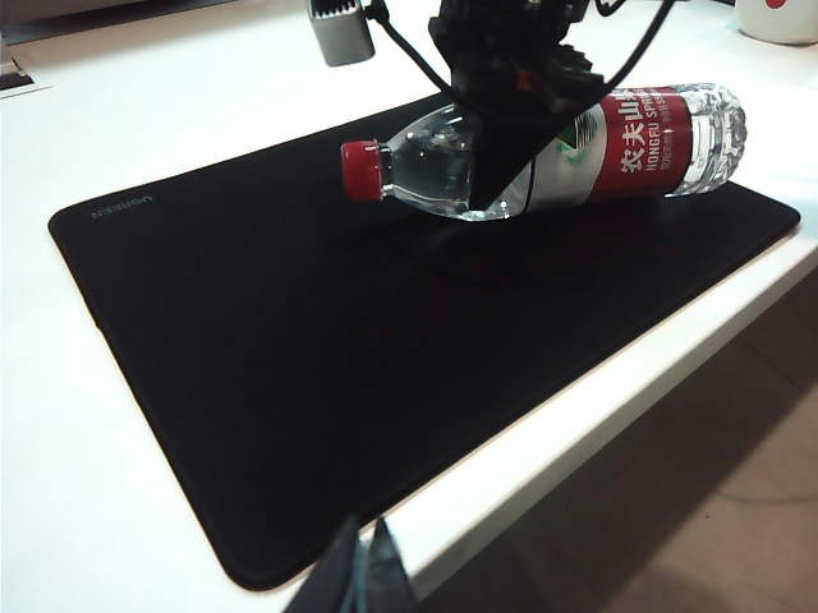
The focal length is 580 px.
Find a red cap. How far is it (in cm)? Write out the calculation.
Position in the image: (359, 153)
Edge pixels: (358, 140), (364, 199)
Apparent size = √((364 - 358)² + (199 - 140)²) = 59 px
Physical size ≈ 3.0 cm
Depth = focal length × physical size / apparent size = 580 × 3.0 / 59 = 29.5 cm
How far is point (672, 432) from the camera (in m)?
0.944
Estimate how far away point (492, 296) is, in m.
0.290
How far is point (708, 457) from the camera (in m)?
0.908
